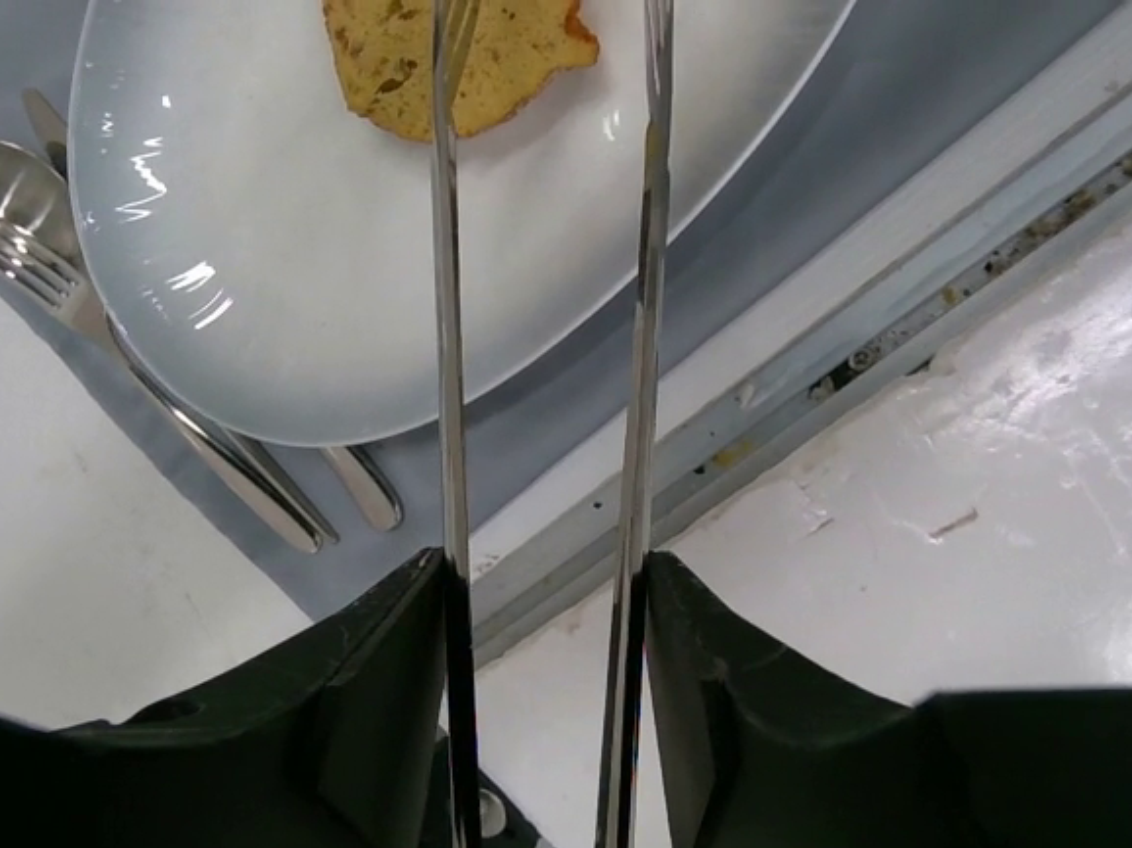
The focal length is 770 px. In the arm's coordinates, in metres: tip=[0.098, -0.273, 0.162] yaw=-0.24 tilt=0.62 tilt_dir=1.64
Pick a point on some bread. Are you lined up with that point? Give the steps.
Bread: pixel (525, 40)
Spot straight below the gripper: (642, 413)
Error right in the image ≈ -0.033 m
Error up in the image ≈ 0.119 m
Image right, in the arm's axes = (cos(yaw), sin(yaw)) = (cos(-0.24), sin(-0.24)) = (0.971, -0.238)
Image up, in the arm's axes = (-sin(yaw), cos(yaw)) = (0.238, 0.971)
Move = error right × image right + error up × image up = -0.033 × (0.971, -0.238) + 0.119 × (0.238, 0.971) = (-0.004, 0.123) m
Target = tip + move = (0.098, -0.273) + (-0.004, 0.123) = (0.094, -0.150) m
Length of the move = √((-0.004)² + 0.123²) = 0.123 m
Lined up (within 0.02 m)? 0.123 ≥ 0.02, so no
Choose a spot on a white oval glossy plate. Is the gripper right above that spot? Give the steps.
White oval glossy plate: pixel (257, 224)
Spot straight below the gripper: (642, 413)
Error right in the image ≈ -0.146 m
Error up in the image ≈ 0.068 m
Image right, in the arm's axes = (cos(yaw), sin(yaw)) = (cos(-0.24), sin(-0.24)) = (0.971, -0.238)
Image up, in the arm's axes = (-sin(yaw), cos(yaw)) = (0.238, 0.971)
Move = error right × image right + error up × image up = -0.146 × (0.971, -0.238) + 0.068 × (0.238, 0.971) = (-0.126, 0.101) m
Target = tip + move = (0.098, -0.273) + (-0.126, 0.101) = (-0.028, -0.172) m
Length of the move = √((-0.126)² + 0.101²) = 0.161 m
Lined up (within 0.02 m)? 0.161 ≥ 0.02, so no
